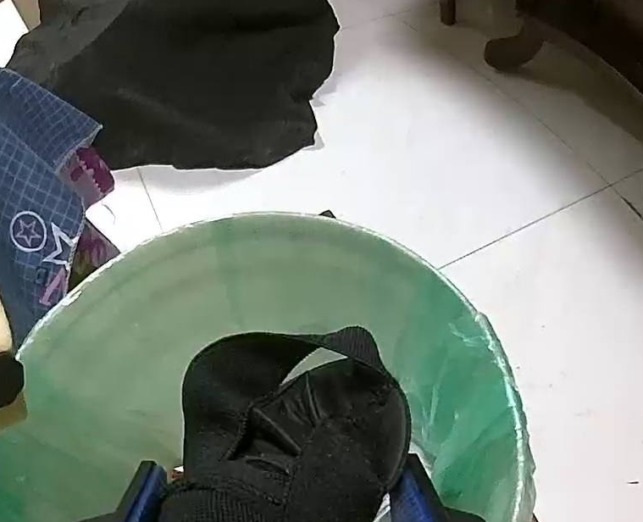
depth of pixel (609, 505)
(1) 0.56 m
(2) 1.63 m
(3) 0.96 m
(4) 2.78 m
(1)
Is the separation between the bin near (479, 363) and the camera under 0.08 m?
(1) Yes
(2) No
(2)
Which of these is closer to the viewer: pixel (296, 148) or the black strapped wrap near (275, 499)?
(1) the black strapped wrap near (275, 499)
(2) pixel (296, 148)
(1)
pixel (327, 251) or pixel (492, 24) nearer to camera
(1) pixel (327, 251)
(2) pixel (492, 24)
(1)
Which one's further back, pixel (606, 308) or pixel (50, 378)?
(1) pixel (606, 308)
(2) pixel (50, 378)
(1)
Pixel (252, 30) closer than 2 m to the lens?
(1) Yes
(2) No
(1)
